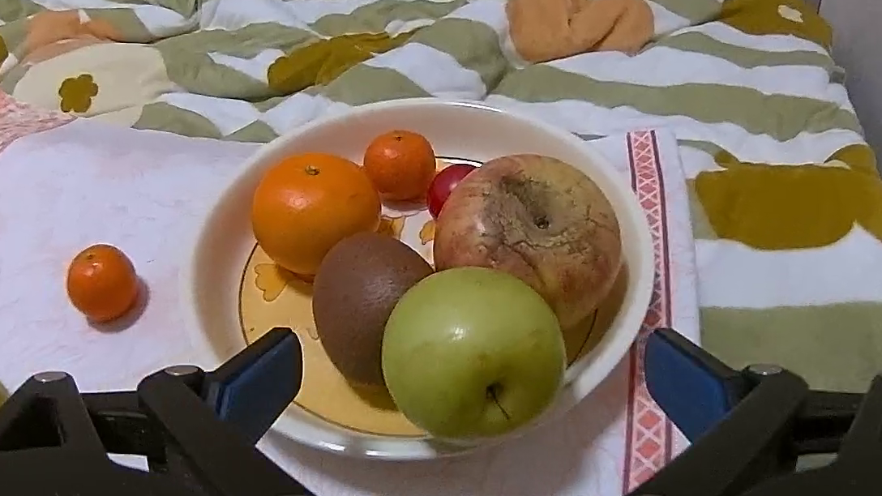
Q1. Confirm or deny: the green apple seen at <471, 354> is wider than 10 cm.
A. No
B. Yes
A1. A.

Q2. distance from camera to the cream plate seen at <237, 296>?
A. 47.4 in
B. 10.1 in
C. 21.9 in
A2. B.

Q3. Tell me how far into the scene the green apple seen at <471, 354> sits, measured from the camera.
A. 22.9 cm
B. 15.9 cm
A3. B.

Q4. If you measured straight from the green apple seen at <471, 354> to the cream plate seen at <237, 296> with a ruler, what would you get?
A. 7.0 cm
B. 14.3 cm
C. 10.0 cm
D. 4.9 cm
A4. B.

